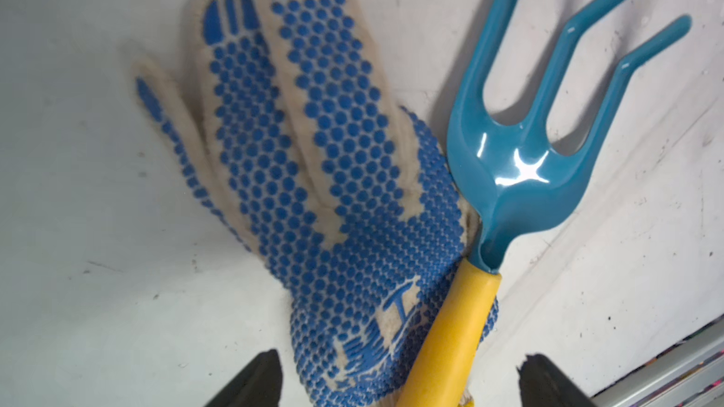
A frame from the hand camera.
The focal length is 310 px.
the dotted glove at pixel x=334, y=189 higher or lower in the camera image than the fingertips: higher
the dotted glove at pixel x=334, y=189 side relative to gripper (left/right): left
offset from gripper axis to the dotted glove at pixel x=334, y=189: left by 20 mm and up by 49 mm
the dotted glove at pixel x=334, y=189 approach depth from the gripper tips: 18 mm
